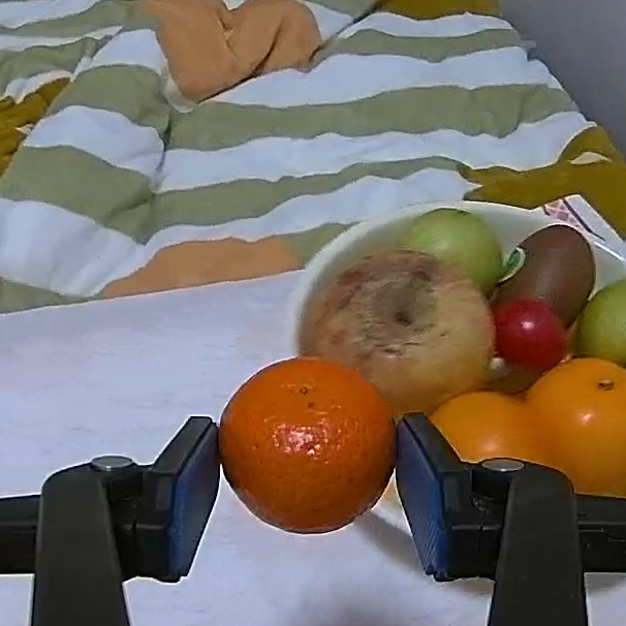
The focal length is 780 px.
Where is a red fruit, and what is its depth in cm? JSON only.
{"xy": [532, 340], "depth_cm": 30.8}
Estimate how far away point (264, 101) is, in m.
0.85
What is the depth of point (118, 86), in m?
0.75
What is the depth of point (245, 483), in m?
0.15
